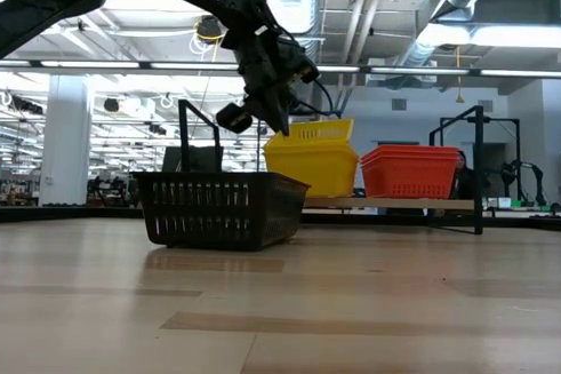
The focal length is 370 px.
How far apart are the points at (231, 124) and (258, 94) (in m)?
0.076
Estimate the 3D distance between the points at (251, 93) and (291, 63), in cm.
9.0
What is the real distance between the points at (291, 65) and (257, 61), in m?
0.078
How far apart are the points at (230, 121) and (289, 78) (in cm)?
13.0
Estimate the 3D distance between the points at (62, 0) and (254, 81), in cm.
27.3
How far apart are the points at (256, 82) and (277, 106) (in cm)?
5.8
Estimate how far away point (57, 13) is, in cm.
47.3
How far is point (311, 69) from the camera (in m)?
0.586
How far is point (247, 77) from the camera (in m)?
0.618
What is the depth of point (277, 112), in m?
0.583
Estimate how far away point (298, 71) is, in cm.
59.6
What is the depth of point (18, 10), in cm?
44.5
